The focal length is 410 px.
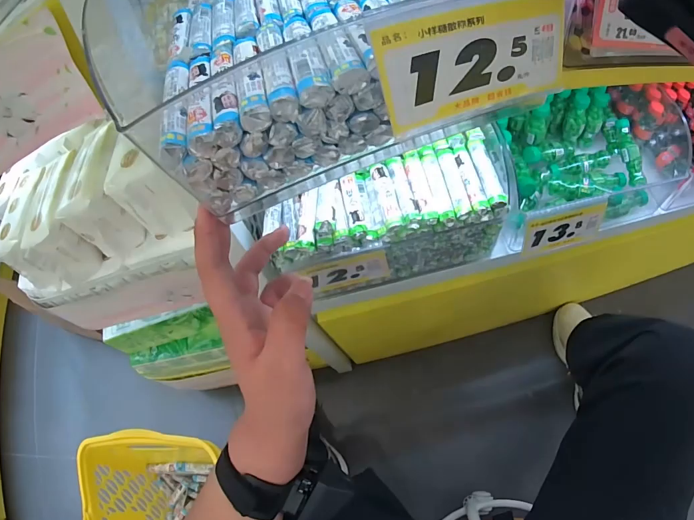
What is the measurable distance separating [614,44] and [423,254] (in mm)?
284

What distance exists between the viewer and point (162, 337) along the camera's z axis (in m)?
0.61

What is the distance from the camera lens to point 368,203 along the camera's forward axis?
407mm

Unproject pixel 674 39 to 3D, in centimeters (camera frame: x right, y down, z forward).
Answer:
(13.9, -10.2, 11.7)

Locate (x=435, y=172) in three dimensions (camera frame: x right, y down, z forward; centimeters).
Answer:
(8.6, -8.6, 38.9)

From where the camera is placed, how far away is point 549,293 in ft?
2.40

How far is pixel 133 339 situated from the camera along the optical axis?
1.970ft

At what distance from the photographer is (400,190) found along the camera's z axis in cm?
38.6

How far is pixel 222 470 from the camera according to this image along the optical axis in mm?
261

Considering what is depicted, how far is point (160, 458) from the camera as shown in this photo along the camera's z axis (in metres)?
0.64

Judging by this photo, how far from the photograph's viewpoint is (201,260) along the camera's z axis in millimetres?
238

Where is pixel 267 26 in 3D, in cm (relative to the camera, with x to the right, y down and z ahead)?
(-5.4, -13.9, 21.5)

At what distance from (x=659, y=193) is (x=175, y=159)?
57.6 cm

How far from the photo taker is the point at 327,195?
1.269ft
